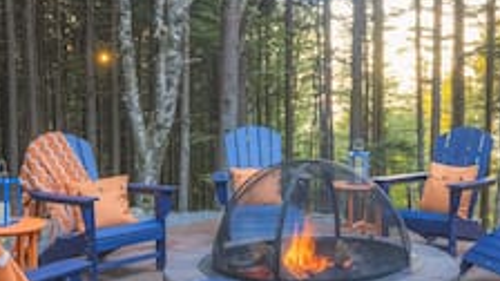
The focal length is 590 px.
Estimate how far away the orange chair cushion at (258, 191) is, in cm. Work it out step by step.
Edges: (232, 186), (281, 186)
True span ≈ 26.4 cm
Span in the image = 281 - 232 = 49 px
Depth = focal length * true span / span in the image = 590 * 26.4 / 49 = 317.9 cm
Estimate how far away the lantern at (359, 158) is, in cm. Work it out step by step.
Edges: (361, 138), (361, 177)
True span ≈ 28.6 cm
Span in the image = 177 - 138 = 39 px
Depth = focal length * true span / span in the image = 590 * 28.6 / 39 = 432.7 cm
